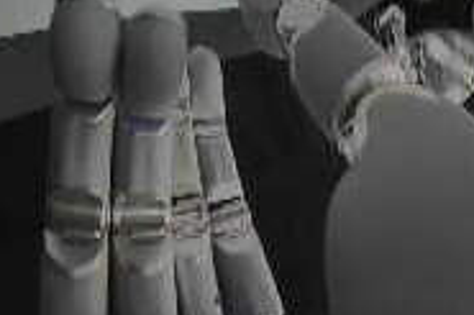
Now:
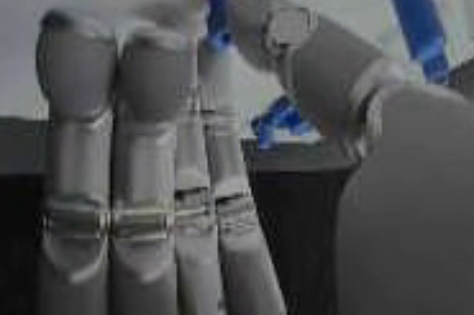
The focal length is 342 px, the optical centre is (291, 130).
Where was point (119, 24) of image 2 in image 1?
out of view
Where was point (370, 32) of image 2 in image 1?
out of view
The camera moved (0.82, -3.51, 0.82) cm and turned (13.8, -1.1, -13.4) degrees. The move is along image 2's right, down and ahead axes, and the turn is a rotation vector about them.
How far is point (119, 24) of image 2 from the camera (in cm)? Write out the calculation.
Match in image 1: out of view, so can't triangulate
Estimated depth ≈ 12.4 cm
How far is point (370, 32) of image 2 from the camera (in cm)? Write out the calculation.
Match in image 1: out of view, so can't triangulate
Estimated depth ≈ 21.0 cm
